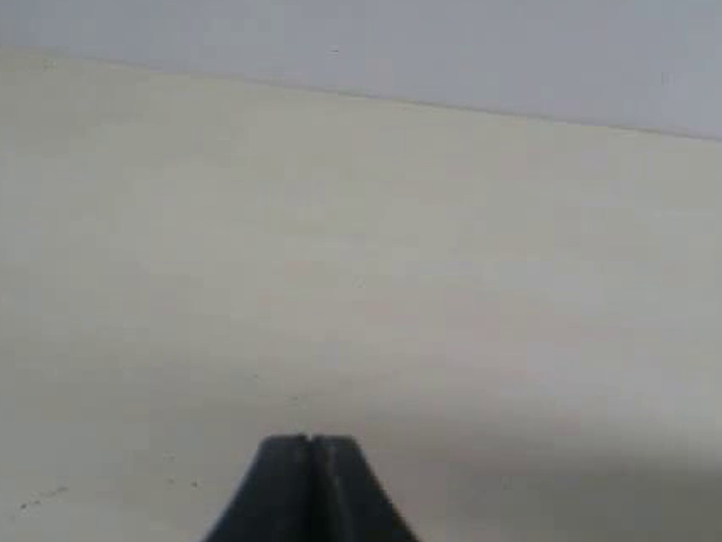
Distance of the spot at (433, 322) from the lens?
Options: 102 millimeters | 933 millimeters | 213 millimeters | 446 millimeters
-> 446 millimeters
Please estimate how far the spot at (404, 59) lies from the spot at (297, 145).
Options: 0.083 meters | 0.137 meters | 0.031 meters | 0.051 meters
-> 0.137 meters
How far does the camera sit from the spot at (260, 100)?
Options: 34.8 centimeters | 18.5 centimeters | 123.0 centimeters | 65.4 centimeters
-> 65.4 centimeters
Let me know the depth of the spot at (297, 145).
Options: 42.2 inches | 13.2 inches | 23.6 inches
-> 23.6 inches
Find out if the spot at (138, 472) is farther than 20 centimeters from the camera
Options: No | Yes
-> Yes
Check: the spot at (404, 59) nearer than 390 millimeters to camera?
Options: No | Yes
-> No
